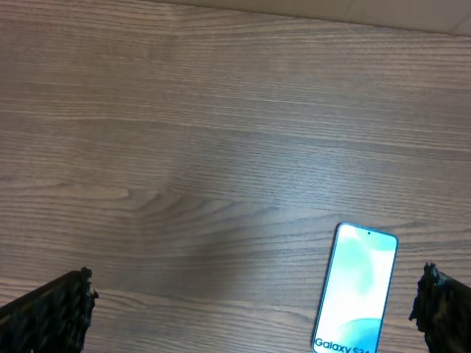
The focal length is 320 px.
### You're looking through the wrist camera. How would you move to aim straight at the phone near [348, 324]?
right 5 in; down 10 in

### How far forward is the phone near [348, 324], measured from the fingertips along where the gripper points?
about 7 in

